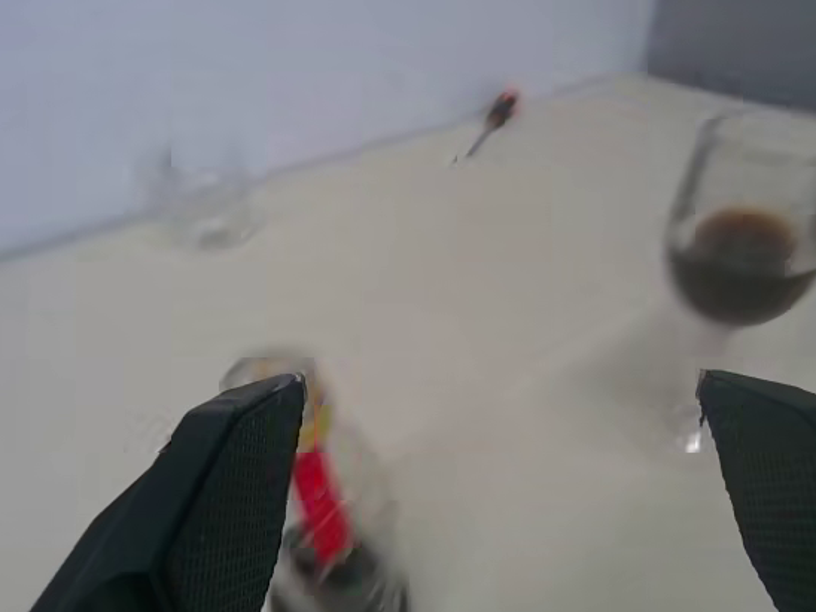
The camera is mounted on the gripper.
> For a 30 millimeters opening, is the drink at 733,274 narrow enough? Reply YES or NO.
NO
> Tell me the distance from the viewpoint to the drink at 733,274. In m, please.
0.264 meters
